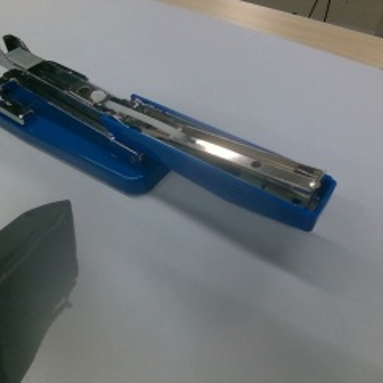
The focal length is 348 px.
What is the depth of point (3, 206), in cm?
17.5
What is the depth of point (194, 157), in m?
0.15
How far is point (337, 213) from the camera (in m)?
0.17
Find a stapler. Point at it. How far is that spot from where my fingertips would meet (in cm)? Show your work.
Where the fingertips would meet: at (229, 211), depth ≈ 11.2 cm
Stapler: at (158, 147), depth ≈ 16.2 cm
Ahead = object depth - fingertip depth = 16.2 - 11.2 = 5.0 cm
Right of the fingertips ≈ -2.9 cm
Down from the fingertips ≈ -2.7 cm
Straight-line distance = sqrt(ahead^2 + right^2 + down^2) = sqrt(5.0^2 + (-2.9)^2 + (-2.7)^2) = 6.4 cm
